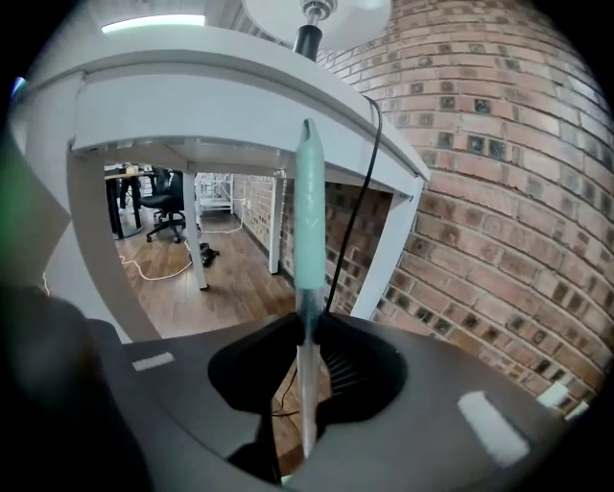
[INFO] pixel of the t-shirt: no t-shirt visible
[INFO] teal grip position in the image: column 308, row 222
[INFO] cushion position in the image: not in this picture
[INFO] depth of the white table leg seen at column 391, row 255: 13 inches
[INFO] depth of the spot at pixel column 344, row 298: 24 inches
